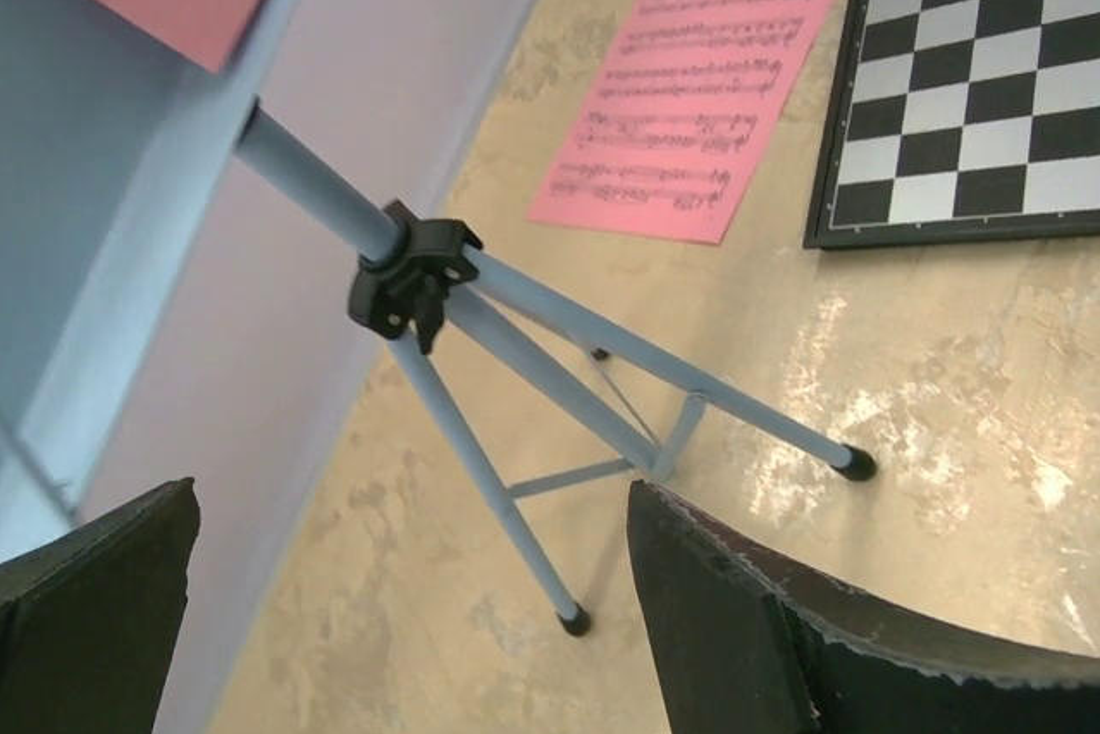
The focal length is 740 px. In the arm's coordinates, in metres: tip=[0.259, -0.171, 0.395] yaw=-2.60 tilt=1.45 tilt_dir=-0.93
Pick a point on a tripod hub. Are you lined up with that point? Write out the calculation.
Tripod hub: pixel (417, 278)
Where the gripper would land if it went straight down: (850, 717)
Offset right in the picture: about -0.062 m
Offset up in the picture: about 0.138 m
Picture right, in the arm's axes = (cos(yaw), sin(yaw)) = (cos(-2.60), sin(-2.60)) = (-0.857, -0.516)
Picture up, in the arm's axes = (-sin(yaw), cos(yaw)) = (0.516, -0.857)
Move = offset right * picture right + offset up * picture up = -0.062 * (-0.857, -0.516) + 0.138 * (0.516, -0.857) = (0.124, -0.086) m
Goal = tip + move = (0.259, -0.171) + (0.124, -0.086) = (0.383, -0.257) m
Length of the move = sqrt(0.124^2 + (-0.086)^2) = 0.151 m
Lined up (within 0.02 m)? 0.151 >= 0.02, so no
